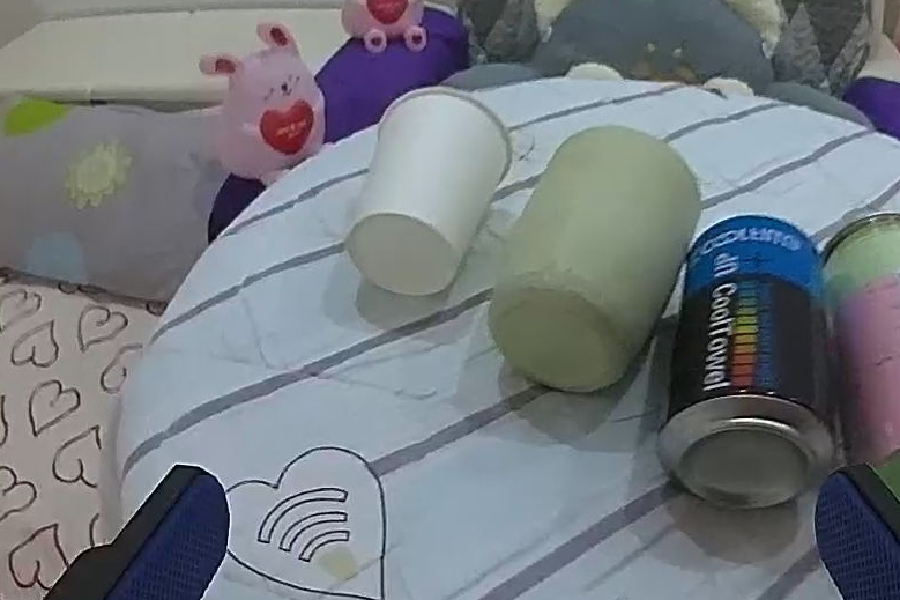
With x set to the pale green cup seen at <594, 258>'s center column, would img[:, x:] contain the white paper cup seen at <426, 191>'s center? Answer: No.
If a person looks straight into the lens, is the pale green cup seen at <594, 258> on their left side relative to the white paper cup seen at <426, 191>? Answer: Yes.
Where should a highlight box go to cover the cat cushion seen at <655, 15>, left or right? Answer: Right.
